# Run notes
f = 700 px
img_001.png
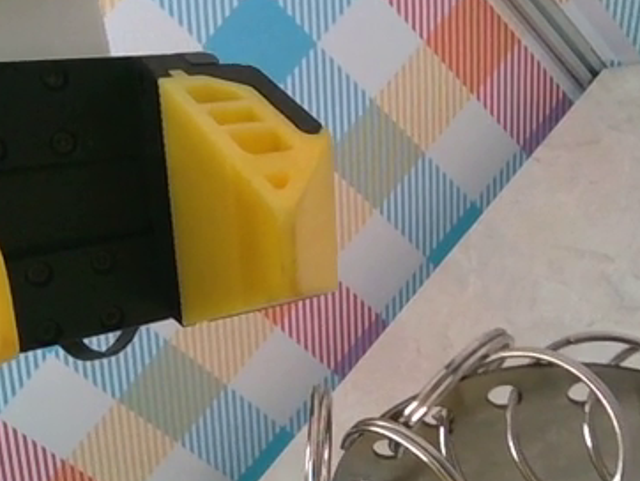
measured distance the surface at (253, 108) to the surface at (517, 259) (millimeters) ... 546
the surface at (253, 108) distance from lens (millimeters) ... 149
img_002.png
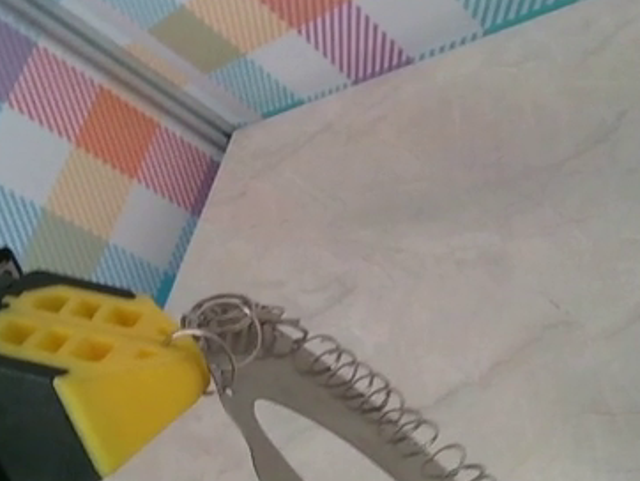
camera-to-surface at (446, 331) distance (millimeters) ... 485
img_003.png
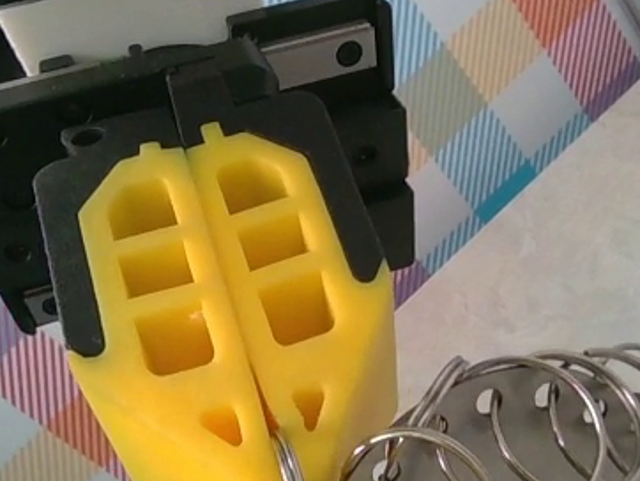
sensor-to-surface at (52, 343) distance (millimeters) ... 733
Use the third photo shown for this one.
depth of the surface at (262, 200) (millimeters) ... 121
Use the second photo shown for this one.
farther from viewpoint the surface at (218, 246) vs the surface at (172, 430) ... surface at (218, 246)
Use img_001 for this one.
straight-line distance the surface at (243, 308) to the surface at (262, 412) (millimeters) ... 691
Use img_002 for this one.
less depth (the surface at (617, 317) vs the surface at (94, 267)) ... surface at (617, 317)
